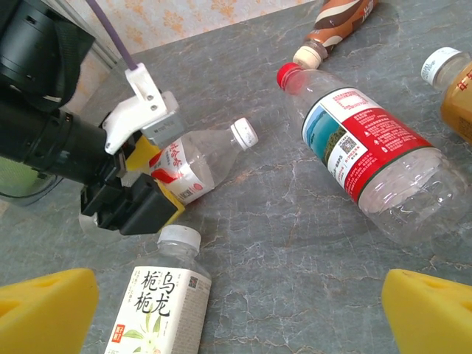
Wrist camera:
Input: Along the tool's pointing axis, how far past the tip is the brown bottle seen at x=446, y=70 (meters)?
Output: 0.171 meters.
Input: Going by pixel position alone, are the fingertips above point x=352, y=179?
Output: No.
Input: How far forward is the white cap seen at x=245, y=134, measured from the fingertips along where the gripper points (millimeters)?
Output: 221 millimeters along the approach axis.
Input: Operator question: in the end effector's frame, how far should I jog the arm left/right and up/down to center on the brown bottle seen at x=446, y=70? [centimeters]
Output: In the gripper's frame, pointing the fingers straight at the brown bottle seen at x=446, y=70 calls for a shift of 16.4 centimeters to the right and 4.8 centimeters up.
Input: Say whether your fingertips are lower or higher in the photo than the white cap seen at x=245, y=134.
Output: In the photo, the fingertips appear lower than the white cap seen at x=245, y=134.
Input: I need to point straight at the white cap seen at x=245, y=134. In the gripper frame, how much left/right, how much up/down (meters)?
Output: Aligning the claw with the white cap seen at x=245, y=134 in gripper coordinates takes 0.006 meters to the right and 0.022 meters down.
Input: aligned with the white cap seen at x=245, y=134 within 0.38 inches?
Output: No.
